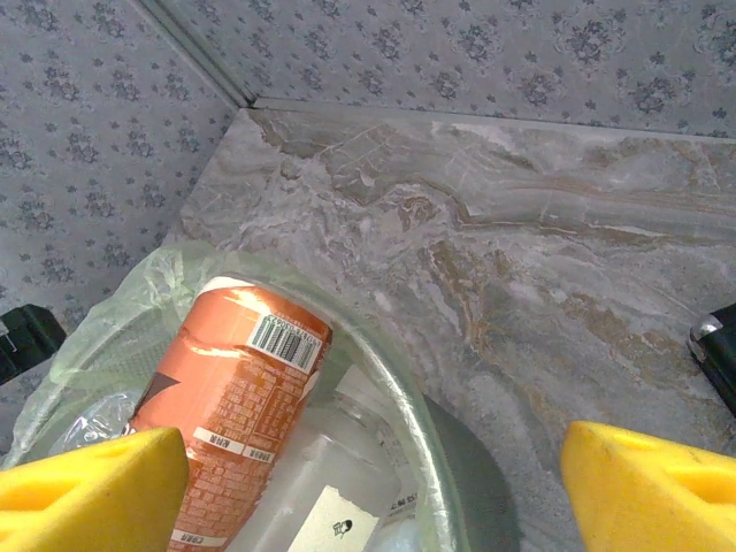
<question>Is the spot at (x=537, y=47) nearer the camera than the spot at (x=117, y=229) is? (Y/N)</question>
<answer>Y</answer>
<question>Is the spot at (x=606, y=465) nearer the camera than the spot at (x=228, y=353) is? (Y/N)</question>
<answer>Y</answer>
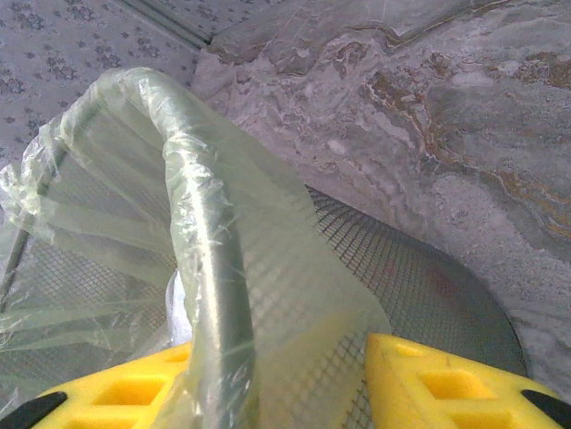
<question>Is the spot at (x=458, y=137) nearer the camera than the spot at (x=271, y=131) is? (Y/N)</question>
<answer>Y</answer>
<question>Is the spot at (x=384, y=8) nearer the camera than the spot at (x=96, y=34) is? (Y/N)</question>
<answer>Y</answer>
